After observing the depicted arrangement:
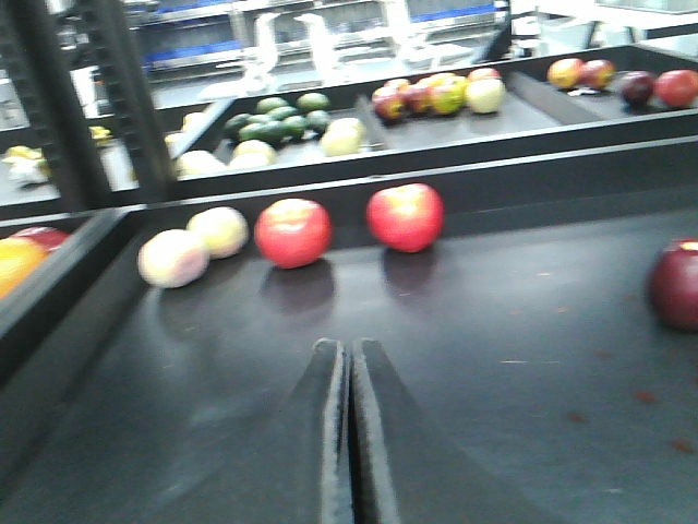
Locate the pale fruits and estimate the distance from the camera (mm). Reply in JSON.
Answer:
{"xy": [173, 257], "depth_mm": 713}

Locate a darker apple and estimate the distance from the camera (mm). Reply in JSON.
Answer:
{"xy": [678, 287], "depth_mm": 497}

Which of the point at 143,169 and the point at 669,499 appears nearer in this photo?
the point at 669,499

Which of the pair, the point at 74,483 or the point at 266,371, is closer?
the point at 74,483

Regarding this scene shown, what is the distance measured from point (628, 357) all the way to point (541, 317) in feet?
0.312

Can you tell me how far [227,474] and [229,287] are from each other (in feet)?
2.209

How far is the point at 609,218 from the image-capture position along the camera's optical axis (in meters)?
0.759

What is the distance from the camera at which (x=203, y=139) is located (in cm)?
127.8

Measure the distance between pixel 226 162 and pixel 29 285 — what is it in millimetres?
635

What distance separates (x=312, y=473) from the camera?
0.225 ft

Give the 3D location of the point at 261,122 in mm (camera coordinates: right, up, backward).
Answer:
(-211, 310, -1361)

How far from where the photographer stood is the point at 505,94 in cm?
150.7

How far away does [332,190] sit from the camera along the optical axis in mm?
828

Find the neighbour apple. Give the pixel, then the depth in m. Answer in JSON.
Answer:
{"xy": [293, 231], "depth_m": 0.708}

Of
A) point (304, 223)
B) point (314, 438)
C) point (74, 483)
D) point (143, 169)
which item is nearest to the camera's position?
point (314, 438)

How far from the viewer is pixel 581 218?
77.1cm

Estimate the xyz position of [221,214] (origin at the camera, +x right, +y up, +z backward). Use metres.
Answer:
(-0.183, 0.047, -0.803)

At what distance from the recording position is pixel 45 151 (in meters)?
0.853

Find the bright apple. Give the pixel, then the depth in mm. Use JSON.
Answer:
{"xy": [404, 215], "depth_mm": 709}

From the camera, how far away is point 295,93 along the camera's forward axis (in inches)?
62.42

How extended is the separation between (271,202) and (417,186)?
234 mm
